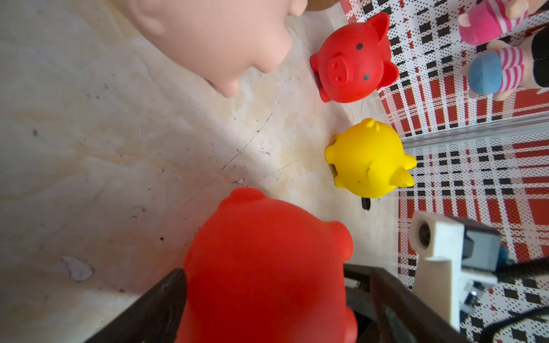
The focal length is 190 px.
You're trying to reach the pale pink piggy bank near <220, 37>. Move left or right?
=> Left.
Is the yellow piggy bank near <372, 163> beyond where the jaws end up after a 3.5 in advance along their pointing direction? Reply YES or NO.
=> YES.
From the wrist cam's point of view, where is the pig near <353, 66> relative to the gripper's aim, horizontally and vertically in inches?
=> Right: 4.0 in and up: 3.4 in.
Check whether the yellow piggy bank near <372, 163> lies right of the TCP. Reply YES or NO.
=> YES.
What's the remaining forward stroke to the pig near <353, 66> in inches?
=> About 8.8 in.
Along the line the hand is pointing, how far ahead of the fingertips does the pale pink piggy bank near <220, 37> lie in inches?
=> About 2.5 in.
